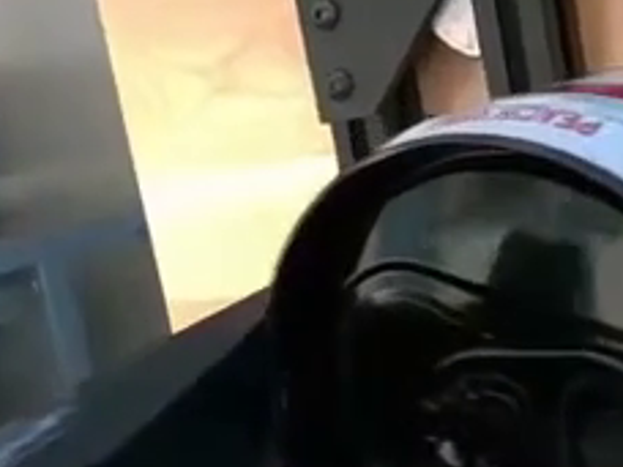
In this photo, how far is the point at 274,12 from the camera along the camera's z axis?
29.3 centimetres

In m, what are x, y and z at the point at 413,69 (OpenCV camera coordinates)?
(0.031, -0.049, 0.259)

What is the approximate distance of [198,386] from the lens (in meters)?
0.084

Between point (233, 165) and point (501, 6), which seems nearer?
point (501, 6)

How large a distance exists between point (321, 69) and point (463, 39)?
46 mm

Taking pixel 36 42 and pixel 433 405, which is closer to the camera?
pixel 433 405

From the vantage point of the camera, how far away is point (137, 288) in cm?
176.7

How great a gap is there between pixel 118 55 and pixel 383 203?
0.926 feet

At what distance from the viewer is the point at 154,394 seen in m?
0.081

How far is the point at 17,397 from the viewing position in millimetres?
1772

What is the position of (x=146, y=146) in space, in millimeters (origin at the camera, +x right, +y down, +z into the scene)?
(-61, -34, 354)

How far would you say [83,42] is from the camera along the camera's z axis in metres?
1.728

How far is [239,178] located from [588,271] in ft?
0.825

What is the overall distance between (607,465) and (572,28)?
16.5cm

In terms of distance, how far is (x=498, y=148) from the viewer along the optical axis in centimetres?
8.0

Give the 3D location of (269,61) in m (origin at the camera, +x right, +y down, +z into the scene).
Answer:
(-0.013, -0.058, 0.300)

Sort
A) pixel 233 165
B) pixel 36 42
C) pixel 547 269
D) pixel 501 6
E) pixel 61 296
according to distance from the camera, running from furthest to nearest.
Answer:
pixel 36 42 → pixel 61 296 → pixel 233 165 → pixel 501 6 → pixel 547 269

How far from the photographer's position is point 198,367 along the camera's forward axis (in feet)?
0.286

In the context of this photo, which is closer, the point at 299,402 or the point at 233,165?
the point at 299,402

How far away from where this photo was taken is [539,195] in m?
0.080

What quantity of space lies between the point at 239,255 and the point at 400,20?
12.8 centimetres

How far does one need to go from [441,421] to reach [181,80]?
10.20 inches

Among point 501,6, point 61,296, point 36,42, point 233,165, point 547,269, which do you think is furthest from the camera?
point 36,42
